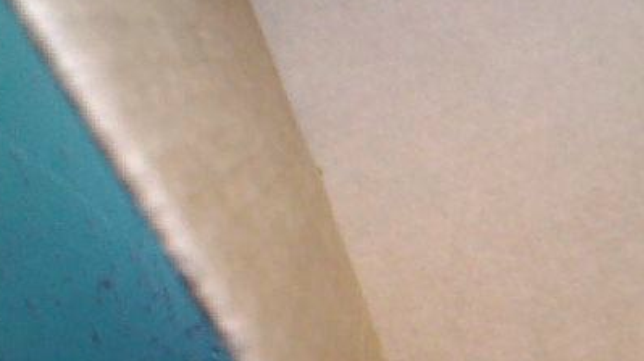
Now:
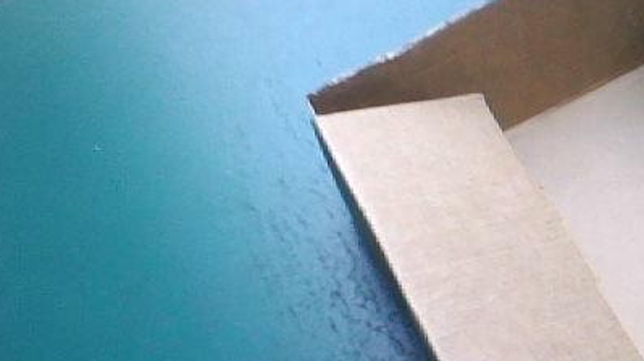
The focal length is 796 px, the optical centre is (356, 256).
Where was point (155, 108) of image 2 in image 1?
out of view
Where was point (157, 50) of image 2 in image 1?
out of view
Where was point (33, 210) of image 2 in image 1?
out of view
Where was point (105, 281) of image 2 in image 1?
out of view
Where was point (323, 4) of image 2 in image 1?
out of view
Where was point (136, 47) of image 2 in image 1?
out of view
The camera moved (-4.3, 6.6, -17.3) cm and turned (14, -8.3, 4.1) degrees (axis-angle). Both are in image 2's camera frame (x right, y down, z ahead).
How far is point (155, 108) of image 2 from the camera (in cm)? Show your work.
In image 1: out of view, so can't triangulate
Estimated depth ≈ 52.9 cm
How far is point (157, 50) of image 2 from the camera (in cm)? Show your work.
In image 1: out of view, so can't triangulate
Estimated depth ≈ 54.7 cm
